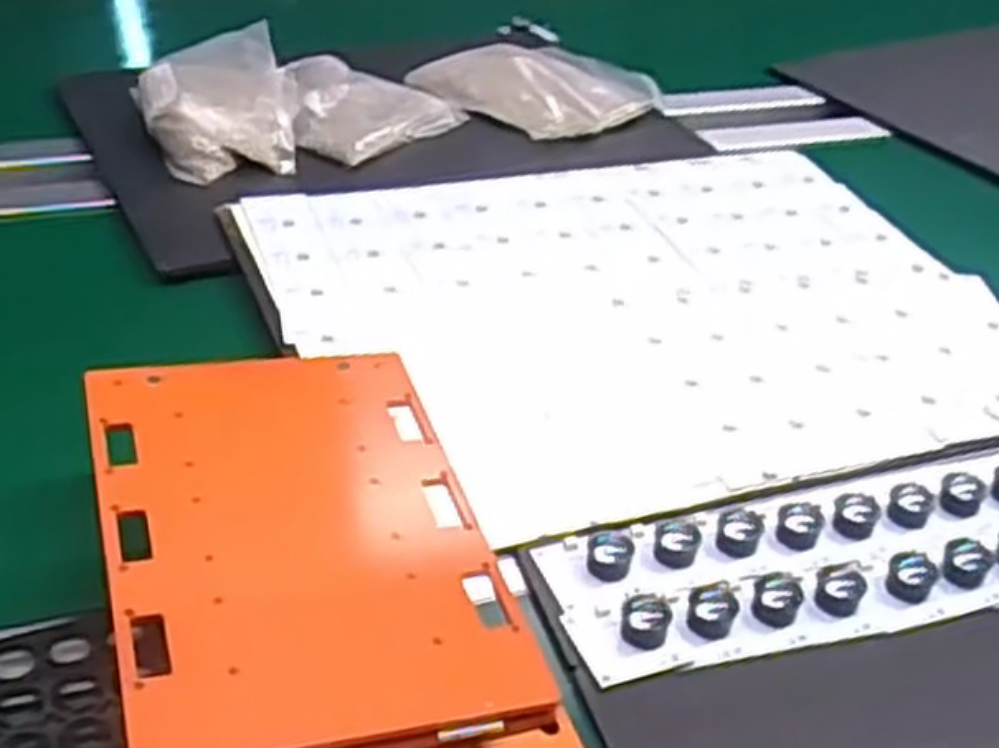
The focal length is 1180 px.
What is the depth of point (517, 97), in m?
1.019
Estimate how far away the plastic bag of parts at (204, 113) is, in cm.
92.7
